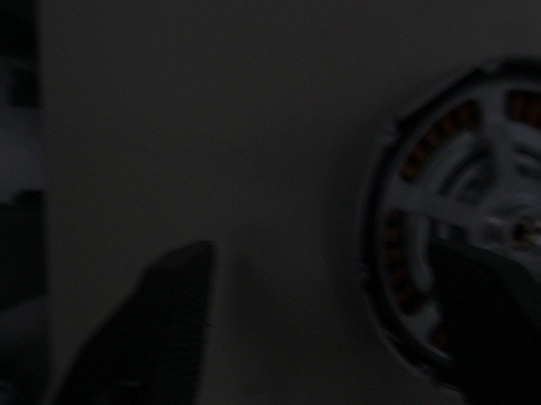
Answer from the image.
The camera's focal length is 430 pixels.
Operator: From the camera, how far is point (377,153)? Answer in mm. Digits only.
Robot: 111
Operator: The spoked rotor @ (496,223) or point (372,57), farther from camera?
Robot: point (372,57)
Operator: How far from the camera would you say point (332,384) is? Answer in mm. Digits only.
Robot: 130
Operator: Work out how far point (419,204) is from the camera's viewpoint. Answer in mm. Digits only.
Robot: 112
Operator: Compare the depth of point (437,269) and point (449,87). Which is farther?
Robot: point (449,87)
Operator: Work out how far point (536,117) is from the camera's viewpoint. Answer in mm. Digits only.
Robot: 115
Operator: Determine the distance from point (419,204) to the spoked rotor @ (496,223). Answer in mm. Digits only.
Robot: 20
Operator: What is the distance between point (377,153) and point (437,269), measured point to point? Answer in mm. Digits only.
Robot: 34
